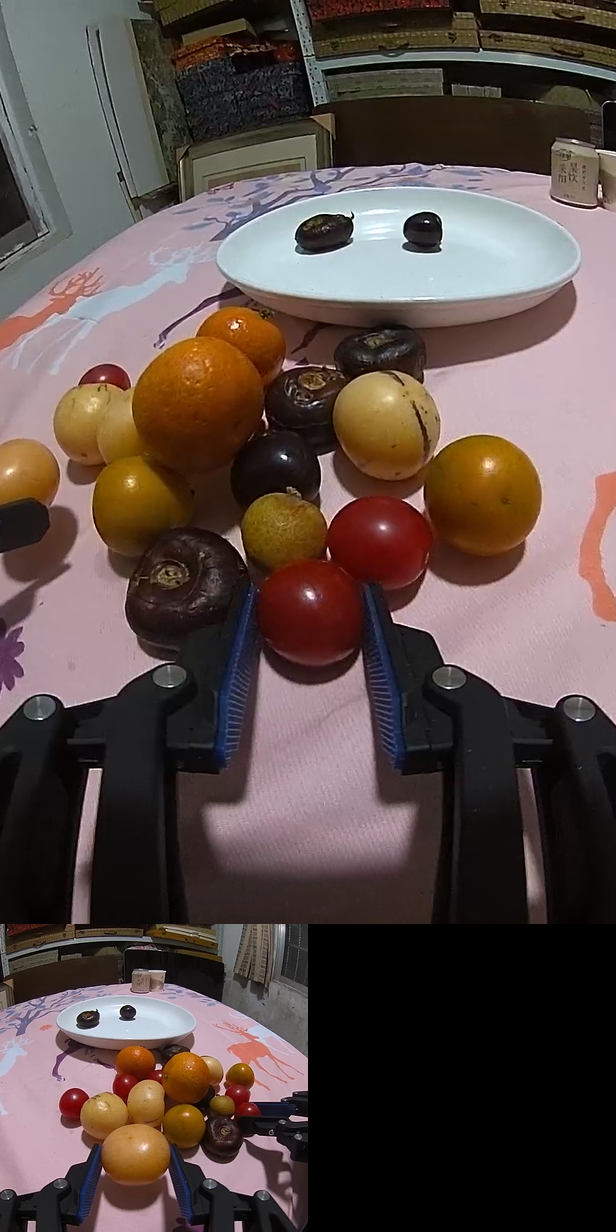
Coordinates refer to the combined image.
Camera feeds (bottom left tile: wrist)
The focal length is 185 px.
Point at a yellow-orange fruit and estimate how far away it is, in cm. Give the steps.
Position in the image: (136, 1154)
Edges: (100, 1154), (170, 1154)
Apparent size = 170 − 100 = 70 px
Actual size ≈ 4.2 cm
Distance = focal length × actual size / apparent size = 185 × 4.2 / 70 = 11.1 cm
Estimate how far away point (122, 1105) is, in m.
0.154
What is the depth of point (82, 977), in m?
1.127
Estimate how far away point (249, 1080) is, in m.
0.194
